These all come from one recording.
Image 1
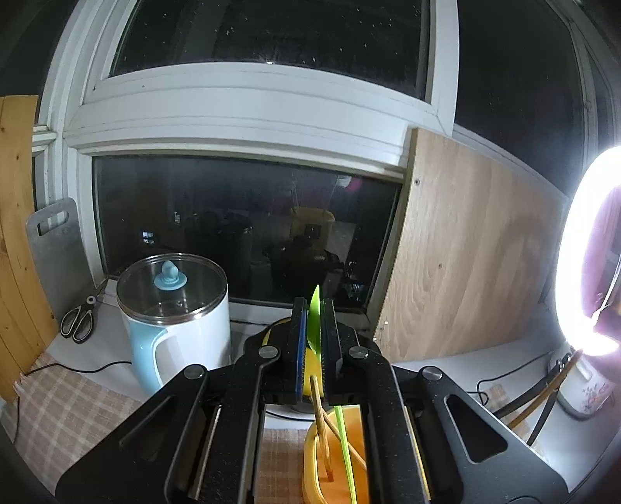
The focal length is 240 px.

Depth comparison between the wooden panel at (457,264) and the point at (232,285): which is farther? point at (232,285)
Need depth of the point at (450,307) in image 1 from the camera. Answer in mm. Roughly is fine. 385
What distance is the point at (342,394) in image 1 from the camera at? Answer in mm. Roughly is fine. 62
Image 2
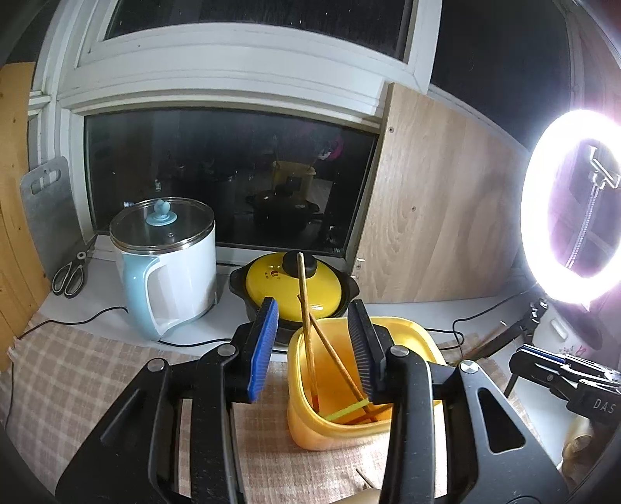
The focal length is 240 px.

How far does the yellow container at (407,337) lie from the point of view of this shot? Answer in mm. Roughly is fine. 229
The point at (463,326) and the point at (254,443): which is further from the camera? point at (463,326)
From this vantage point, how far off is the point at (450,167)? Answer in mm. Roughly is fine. 378
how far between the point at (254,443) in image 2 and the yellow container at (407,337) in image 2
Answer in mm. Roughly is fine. 214
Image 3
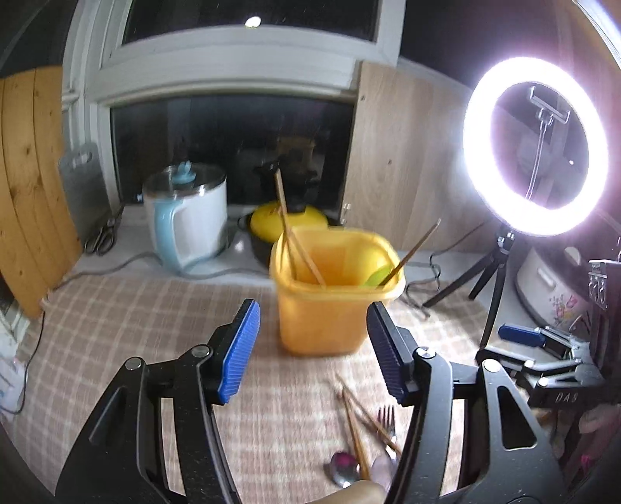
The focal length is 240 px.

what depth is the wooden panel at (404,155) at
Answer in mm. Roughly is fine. 460
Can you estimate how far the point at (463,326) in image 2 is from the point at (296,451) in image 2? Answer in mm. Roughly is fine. 441
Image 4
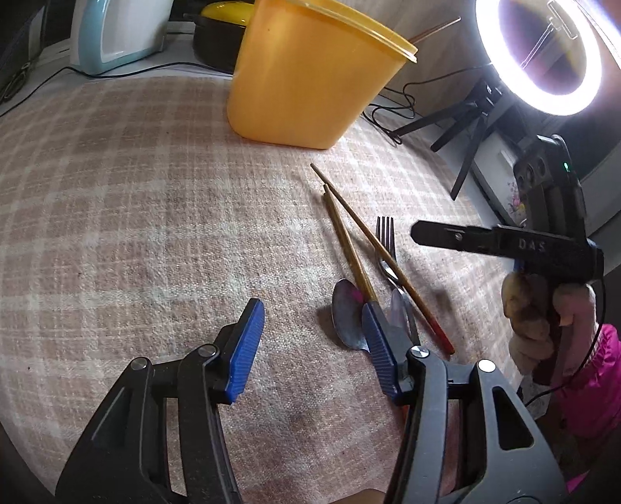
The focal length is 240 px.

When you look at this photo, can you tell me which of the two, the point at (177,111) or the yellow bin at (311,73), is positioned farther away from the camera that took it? point at (177,111)
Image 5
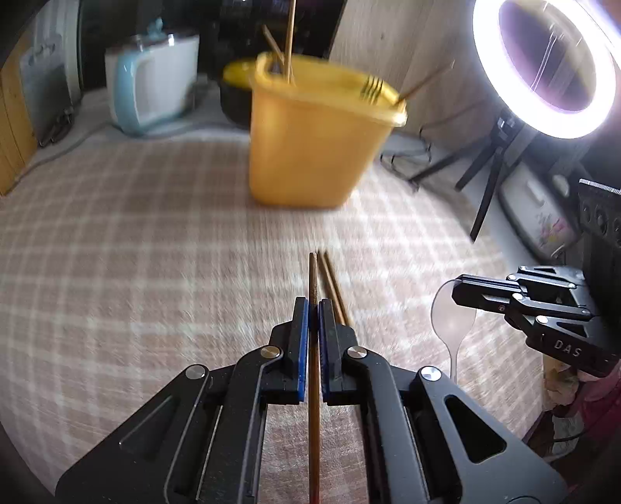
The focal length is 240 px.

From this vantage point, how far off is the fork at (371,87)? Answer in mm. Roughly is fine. 224
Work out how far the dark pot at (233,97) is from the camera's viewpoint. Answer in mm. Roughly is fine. 286
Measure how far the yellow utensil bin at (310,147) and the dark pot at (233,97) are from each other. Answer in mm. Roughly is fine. 195
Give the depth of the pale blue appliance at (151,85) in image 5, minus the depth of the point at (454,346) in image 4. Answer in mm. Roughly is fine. 36
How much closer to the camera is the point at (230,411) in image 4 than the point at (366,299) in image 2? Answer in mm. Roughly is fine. 364
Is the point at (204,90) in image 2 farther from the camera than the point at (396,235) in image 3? no
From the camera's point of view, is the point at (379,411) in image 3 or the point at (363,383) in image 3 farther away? point at (363,383) in image 3
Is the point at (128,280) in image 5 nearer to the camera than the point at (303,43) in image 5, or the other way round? point at (128,280) in image 5
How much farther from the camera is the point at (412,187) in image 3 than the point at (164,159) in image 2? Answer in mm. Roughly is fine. 116
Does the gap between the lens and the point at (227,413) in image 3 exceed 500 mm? no
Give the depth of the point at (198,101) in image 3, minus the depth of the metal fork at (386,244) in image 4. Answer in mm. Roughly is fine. 223
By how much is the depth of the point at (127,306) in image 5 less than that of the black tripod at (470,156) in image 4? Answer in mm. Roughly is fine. 145
